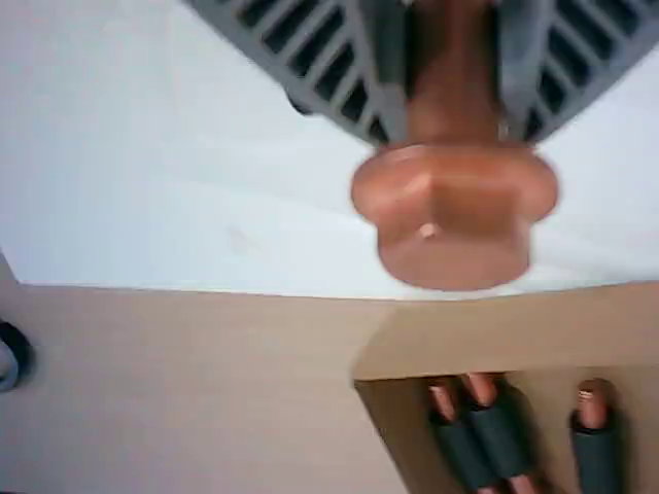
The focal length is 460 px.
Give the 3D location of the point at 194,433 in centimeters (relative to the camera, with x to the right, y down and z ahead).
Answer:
(-10.0, 13.8, 34.5)

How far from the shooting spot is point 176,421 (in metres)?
0.344

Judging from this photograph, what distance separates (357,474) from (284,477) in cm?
5.4

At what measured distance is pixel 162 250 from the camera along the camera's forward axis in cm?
33.1

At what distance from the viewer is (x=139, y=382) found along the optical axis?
338 mm

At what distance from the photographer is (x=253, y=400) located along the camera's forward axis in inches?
13.18

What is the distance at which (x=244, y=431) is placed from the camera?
343 millimetres

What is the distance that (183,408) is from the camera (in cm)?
34.2

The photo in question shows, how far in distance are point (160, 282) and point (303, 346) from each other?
0.379 ft

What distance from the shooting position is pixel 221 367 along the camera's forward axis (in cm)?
32.9

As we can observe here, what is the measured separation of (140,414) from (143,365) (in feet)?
0.127

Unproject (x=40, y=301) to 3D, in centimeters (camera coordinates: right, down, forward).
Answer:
(-20.6, 3.8, 33.4)

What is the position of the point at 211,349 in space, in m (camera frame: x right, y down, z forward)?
(-0.082, 0.071, 0.326)

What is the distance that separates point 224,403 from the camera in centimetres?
33.9

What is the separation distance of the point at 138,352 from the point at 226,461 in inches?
4.11

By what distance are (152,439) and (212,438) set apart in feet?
0.143

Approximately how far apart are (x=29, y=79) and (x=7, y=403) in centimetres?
22.5

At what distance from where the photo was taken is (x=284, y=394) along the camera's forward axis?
330 mm
